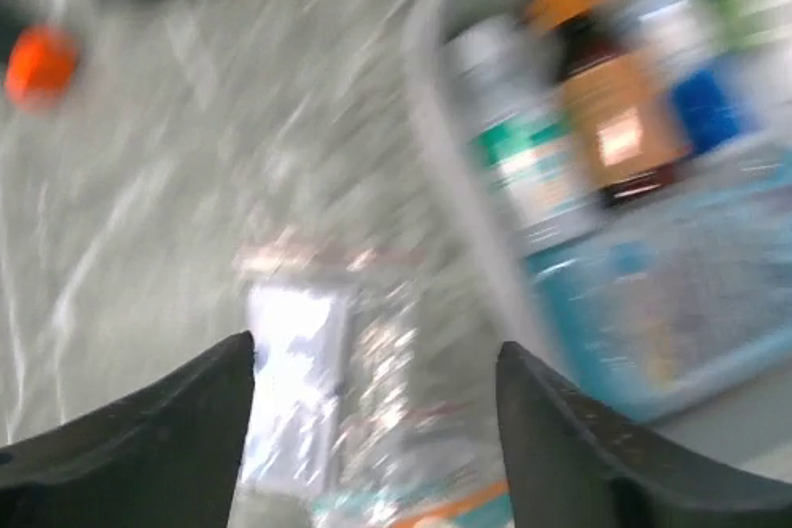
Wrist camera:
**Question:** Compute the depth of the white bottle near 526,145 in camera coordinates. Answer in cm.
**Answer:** 25.9

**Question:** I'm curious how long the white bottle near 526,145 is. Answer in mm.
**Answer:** 102

